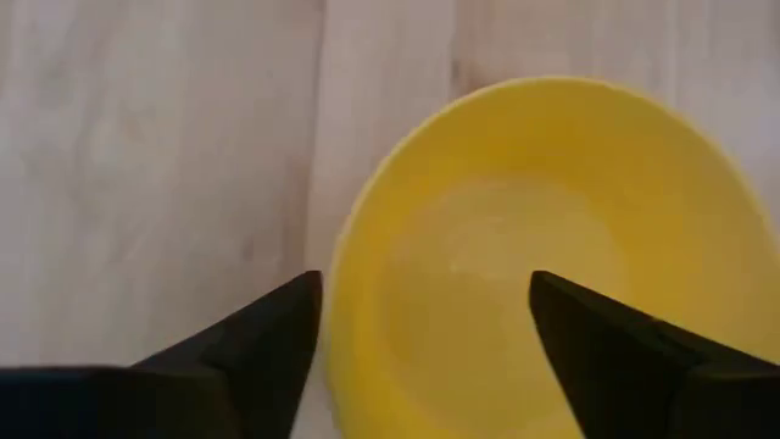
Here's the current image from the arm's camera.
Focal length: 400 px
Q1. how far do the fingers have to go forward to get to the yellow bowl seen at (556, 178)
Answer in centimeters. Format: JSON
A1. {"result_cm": 3.0}

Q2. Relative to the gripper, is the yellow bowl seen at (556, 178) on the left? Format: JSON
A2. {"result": false}

